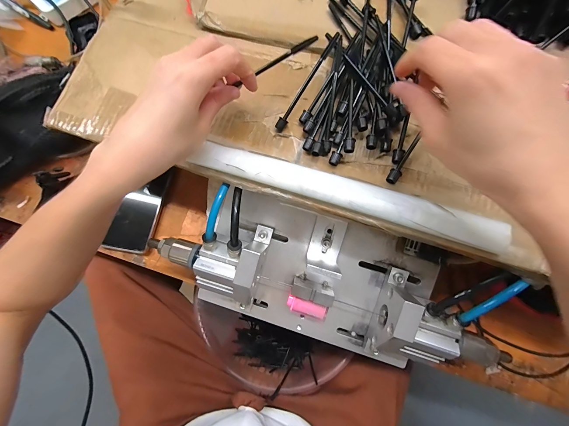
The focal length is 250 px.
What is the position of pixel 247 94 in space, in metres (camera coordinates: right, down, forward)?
(-0.039, -0.125, 0.266)

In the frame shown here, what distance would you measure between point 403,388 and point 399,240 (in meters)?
0.324

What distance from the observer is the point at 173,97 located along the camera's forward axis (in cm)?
17.4

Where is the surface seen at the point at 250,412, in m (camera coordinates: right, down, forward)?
(-0.050, 0.289, 0.364)

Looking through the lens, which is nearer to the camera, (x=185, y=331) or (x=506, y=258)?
(x=506, y=258)

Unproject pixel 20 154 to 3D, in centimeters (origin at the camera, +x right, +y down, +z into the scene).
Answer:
(-40.0, -8.8, 38.2)

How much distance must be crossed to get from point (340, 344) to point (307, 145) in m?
0.246

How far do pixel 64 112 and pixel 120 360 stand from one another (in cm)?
37.5

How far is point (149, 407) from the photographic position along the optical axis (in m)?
0.389

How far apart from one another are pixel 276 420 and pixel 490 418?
103.8 cm

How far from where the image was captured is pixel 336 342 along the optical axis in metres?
0.316

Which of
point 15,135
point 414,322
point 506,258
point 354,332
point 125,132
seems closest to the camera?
point 125,132

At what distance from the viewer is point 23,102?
357mm

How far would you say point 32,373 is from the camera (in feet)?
1.534

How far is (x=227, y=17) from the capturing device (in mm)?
288

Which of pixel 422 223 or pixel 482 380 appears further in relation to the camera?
pixel 482 380

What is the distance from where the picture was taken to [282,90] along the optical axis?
271 millimetres

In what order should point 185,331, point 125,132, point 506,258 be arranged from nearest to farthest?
point 125,132 < point 506,258 < point 185,331

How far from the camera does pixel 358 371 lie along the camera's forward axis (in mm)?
457

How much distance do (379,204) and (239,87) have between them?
0.548 feet

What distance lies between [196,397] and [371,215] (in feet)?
1.359

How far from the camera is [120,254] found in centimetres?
37.0

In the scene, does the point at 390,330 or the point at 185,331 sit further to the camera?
the point at 185,331
